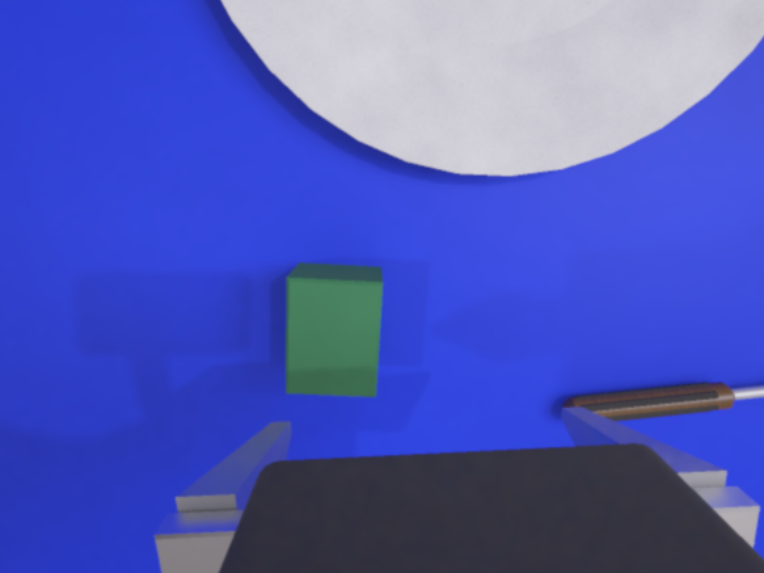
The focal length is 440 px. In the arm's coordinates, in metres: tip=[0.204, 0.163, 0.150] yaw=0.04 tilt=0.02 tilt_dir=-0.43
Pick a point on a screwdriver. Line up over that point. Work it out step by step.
Screwdriver: pixel (674, 399)
Going straight down, the gripper lands at: (405, 327)
Gap right in the picture ≈ 0.120 m
Gap up in the picture ≈ -0.038 m
Picture right, in the arm's axes = (cos(yaw), sin(yaw)) = (cos(0.04), sin(0.04)) = (0.999, 0.040)
Picture up, in the arm's axes = (-sin(yaw), cos(yaw)) = (-0.040, 0.999)
Move = gap right × picture right + gap up × picture up = 0.120 × (0.999, 0.040) + (-0.038) × (-0.040, 0.999) = (0.121, -0.033) m
Goal = tip + move = (0.204, 0.163) + (0.121, -0.033) = (0.325, 0.130) m
Length of the move = √(0.121² + (-0.033)²) = 0.125 m
Lined up already (within 0.02 m)? 0.125 ≥ 0.02, so no
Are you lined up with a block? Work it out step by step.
Block: pixel (333, 329)
Going straight down, the gripper lands at: (405, 327)
Gap right in the picture ≈ -0.031 m
Gap up in the picture ≈ 0.012 m
Picture right, in the arm's axes = (cos(yaw), sin(yaw)) = (cos(0.04), sin(0.04)) = (0.999, 0.040)
Picture up, in the arm's axes = (-sin(yaw), cos(yaw)) = (-0.040, 0.999)
Move = gap right × picture right + gap up × picture up = -0.031 × (0.999, 0.040) + 0.012 × (-0.040, 0.999) = (-0.031, 0.011) m
Goal = tip + move = (0.204, 0.163) + (-0.031, 0.011) = (0.173, 0.174) m
Length of the move = √((-0.031)² + 0.011²) = 0.033 m
Lined up (within 0.02 m)? 0.033 ≥ 0.02, so no
